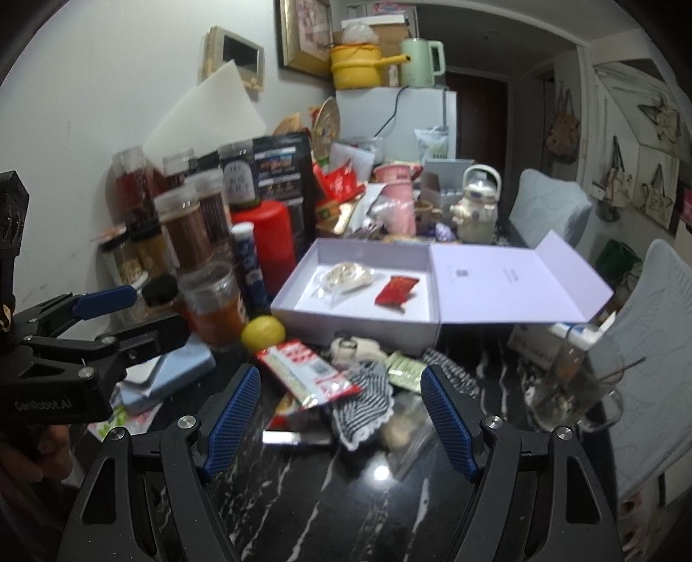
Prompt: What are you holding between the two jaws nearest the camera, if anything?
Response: Nothing, the jaws are open.

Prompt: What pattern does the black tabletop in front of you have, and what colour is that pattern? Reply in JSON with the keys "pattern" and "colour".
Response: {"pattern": "marble-like veins", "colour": "white"}

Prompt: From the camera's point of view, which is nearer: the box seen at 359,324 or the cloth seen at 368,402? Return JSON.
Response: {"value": "cloth"}

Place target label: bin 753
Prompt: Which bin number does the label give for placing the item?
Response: Bin 753

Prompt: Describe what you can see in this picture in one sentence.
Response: A gripper reaches over a cluttered black table with an open pale box holding two small items, a pile of packets and fabric in front of it, jars on the left, and chairs and hanging bags on the right.

